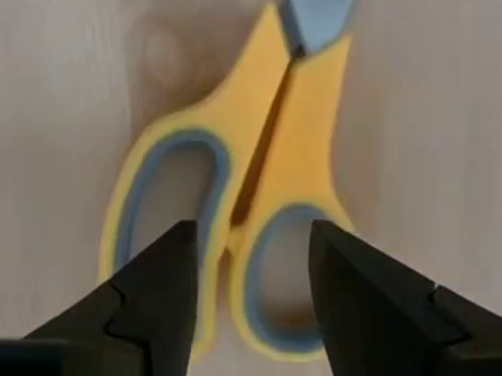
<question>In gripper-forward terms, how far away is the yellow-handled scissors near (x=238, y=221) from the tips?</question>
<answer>Roughly 0.6 inches.</answer>
